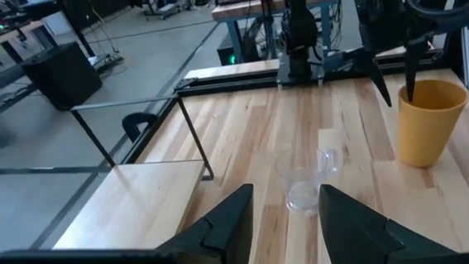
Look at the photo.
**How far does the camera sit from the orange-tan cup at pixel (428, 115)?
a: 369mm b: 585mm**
a

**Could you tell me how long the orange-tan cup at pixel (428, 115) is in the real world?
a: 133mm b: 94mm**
a

